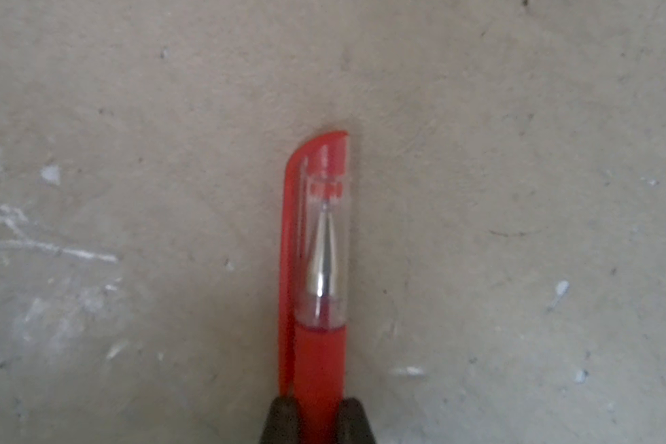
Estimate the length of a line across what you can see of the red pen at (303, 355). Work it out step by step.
Physical size ≈ 1.4 cm
Opposite edges: (279, 355), (344, 356)
Size in the image = √((344 - 279)² + (356 - 355)²) = 65 px
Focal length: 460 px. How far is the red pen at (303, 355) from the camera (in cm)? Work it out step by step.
Distance from the camera = focal length × physical size / size in the image = 460 × 1.4 / 65 = 9.9 cm
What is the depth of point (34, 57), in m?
0.09
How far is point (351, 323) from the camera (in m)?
0.10
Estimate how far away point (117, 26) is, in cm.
9.0
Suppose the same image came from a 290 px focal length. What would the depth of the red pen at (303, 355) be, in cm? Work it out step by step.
Distance from the camera = focal length × physical size / size in the image = 290 × 1.4 / 65 = 6.2 cm
